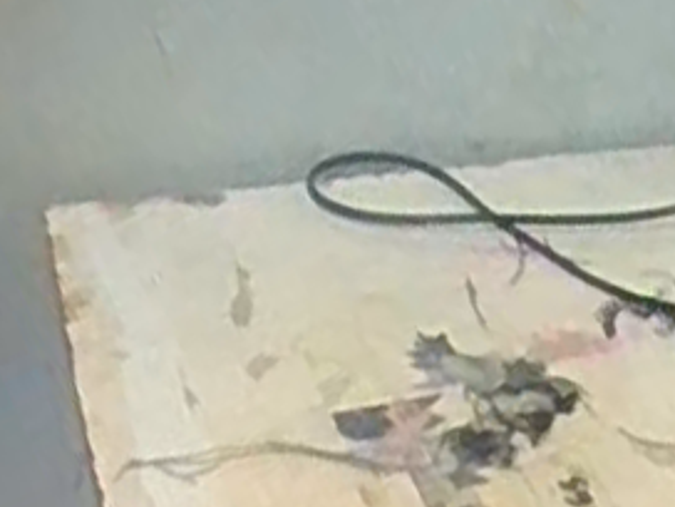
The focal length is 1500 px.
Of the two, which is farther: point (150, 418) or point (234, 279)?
point (234, 279)

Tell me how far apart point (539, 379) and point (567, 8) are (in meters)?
0.196

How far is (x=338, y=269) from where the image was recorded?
0.596 m

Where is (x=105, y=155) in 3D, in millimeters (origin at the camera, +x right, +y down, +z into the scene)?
(-102, -43, 676)

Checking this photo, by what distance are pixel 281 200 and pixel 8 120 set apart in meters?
0.114

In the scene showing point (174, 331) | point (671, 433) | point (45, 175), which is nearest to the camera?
point (671, 433)

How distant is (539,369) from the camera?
54.7cm

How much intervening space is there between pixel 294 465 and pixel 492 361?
90 millimetres

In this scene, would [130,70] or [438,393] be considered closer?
[438,393]

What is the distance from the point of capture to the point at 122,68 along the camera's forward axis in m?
0.596

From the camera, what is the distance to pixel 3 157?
663 millimetres

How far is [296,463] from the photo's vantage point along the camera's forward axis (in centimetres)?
50.7

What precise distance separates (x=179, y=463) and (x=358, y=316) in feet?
0.309

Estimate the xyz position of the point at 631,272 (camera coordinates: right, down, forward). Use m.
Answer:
(0.119, 0.007, 0.600)

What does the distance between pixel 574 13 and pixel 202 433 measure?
0.266m

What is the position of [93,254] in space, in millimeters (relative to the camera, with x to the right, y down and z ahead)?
(-95, 1, 602)

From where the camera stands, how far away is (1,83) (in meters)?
0.584

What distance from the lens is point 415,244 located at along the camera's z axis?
0.615m

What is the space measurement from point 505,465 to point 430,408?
0.038 m

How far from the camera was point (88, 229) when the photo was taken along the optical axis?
614 mm

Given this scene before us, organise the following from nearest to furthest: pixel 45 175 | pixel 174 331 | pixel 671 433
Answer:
pixel 671 433
pixel 174 331
pixel 45 175

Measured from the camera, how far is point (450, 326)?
22.39 inches
